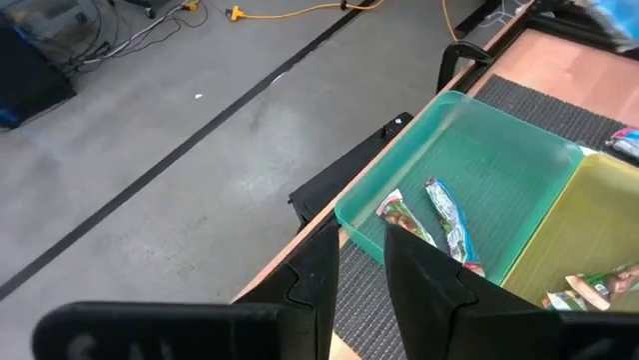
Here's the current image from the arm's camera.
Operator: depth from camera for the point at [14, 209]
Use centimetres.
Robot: 155.7 centimetres
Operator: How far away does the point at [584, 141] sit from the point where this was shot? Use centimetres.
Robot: 46.0 centimetres
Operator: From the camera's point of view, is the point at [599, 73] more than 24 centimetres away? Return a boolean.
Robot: true
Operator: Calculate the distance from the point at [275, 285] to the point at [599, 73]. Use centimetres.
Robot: 69.4 centimetres
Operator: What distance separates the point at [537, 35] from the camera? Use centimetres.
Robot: 60.3 centimetres
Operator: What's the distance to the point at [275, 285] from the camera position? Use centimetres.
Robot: 6.5 centimetres
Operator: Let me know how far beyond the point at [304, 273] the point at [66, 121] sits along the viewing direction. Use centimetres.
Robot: 178.3 centimetres
